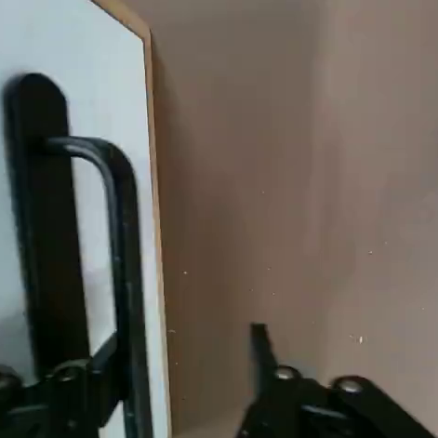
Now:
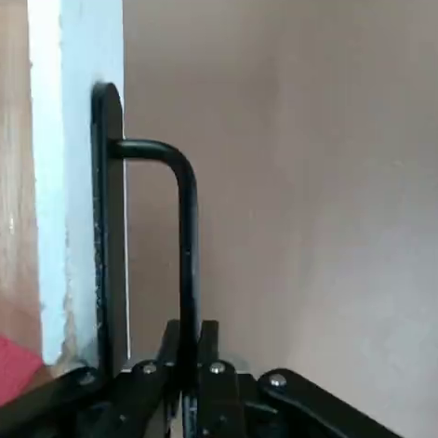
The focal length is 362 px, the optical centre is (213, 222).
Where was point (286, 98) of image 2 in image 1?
out of view
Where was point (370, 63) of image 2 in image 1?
out of view
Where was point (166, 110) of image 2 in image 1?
[396, 59]
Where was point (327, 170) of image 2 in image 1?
out of view
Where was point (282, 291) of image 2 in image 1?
out of view
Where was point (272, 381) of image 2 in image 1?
on the gripper
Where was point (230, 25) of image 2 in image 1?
out of view
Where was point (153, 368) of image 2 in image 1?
on the gripper
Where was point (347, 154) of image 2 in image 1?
out of view
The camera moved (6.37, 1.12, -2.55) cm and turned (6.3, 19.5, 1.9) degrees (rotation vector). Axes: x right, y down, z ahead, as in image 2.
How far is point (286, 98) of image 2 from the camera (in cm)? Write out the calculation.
Match in image 1: out of view, so can't triangulate
Depth ≈ 28.7 cm
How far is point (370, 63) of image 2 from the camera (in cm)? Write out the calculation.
Match in image 1: out of view, so can't triangulate
Depth ≈ 29.2 cm
